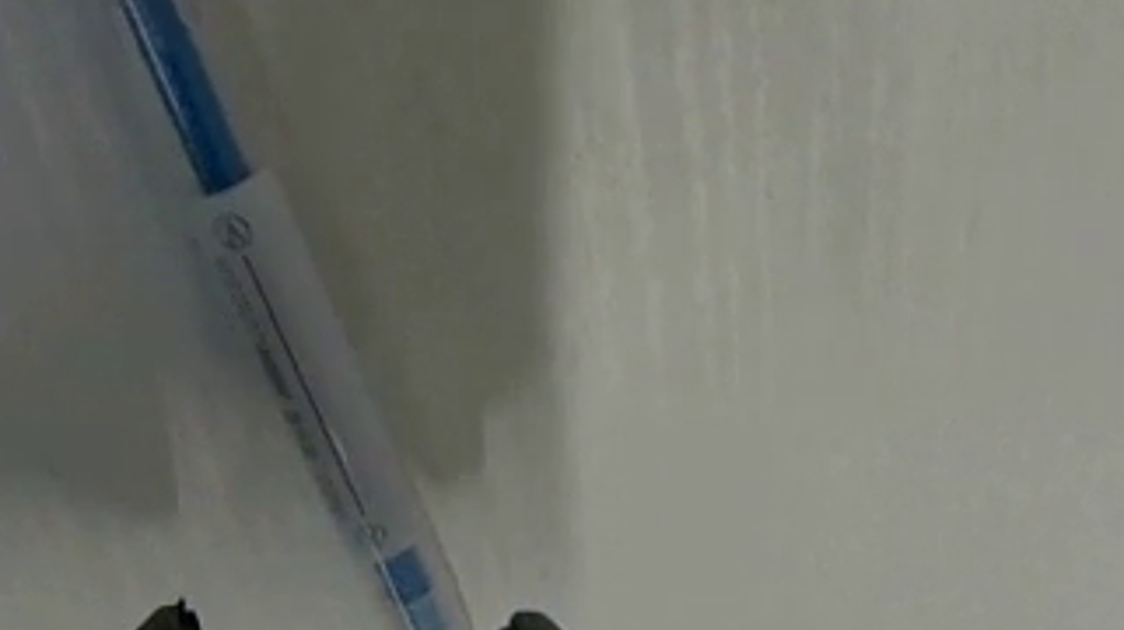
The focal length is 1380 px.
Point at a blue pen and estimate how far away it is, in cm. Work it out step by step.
Pixel: (250, 239)
Endpoints: (205, 254), (290, 212)
Apparent size = sqrt((290 - 205)^2 + (254 - 212)^2) = 95 px
Real size ≈ 1.0 cm
Distance = focal length * real size / apparent size = 1380 * 1.0 / 95 = 14.5 cm
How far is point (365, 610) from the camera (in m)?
0.173
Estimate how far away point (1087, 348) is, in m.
0.163
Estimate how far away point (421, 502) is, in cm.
16.5
